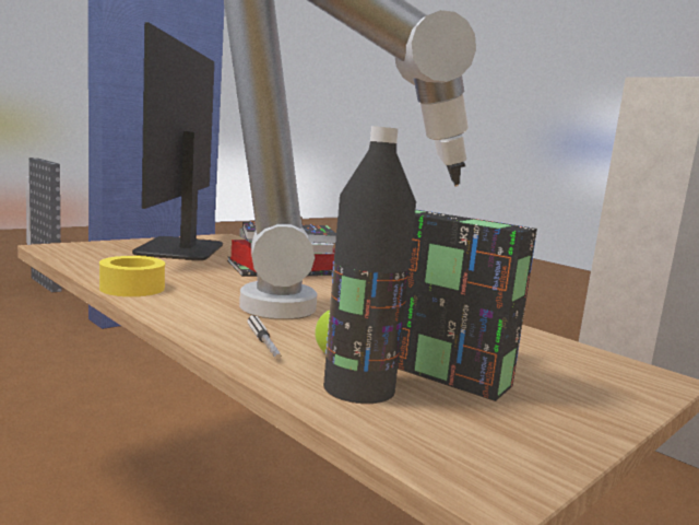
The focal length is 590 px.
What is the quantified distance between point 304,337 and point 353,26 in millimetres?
476

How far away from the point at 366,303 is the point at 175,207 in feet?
7.644

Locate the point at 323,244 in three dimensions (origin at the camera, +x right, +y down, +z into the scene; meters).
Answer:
(-0.054, -0.038, 1.235)

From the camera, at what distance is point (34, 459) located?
1.623 meters

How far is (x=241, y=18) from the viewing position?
86.7cm

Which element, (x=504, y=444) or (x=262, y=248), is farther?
(x=262, y=248)

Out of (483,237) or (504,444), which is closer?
(504,444)

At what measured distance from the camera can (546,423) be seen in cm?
66.5

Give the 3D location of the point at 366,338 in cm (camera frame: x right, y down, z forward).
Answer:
(1.9, 8.5, 65.7)

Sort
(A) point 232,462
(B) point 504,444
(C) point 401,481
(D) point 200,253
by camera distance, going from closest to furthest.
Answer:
(C) point 401,481
(B) point 504,444
(D) point 200,253
(A) point 232,462

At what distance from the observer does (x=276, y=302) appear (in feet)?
3.079

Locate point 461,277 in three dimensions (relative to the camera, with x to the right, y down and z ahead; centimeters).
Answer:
(13.7, 1.8, 71.7)

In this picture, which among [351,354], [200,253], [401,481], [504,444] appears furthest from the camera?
[200,253]

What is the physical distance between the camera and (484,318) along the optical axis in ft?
2.319

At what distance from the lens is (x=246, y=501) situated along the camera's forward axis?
1526 millimetres

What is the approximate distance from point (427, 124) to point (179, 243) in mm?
753

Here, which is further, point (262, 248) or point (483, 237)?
point (262, 248)

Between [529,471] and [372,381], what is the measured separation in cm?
19.2

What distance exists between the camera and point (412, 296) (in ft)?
2.491

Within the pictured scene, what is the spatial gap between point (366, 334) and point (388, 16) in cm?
49.1

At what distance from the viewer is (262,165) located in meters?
0.917

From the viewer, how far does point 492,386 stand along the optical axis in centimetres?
71.2

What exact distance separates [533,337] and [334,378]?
1.447ft
